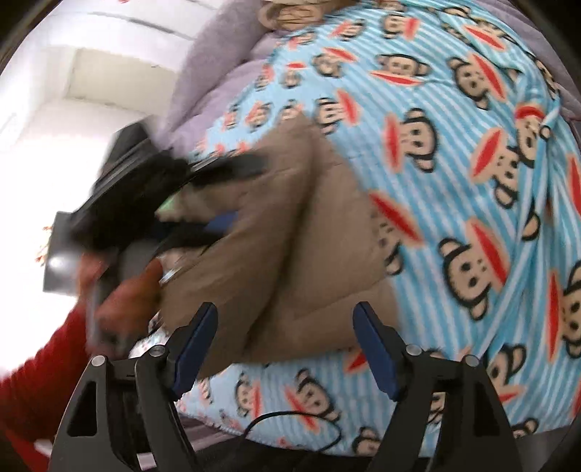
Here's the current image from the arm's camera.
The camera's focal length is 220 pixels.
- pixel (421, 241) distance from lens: 18 centimeters
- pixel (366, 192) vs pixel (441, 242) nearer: pixel (441, 242)
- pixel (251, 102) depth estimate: 43 centimeters
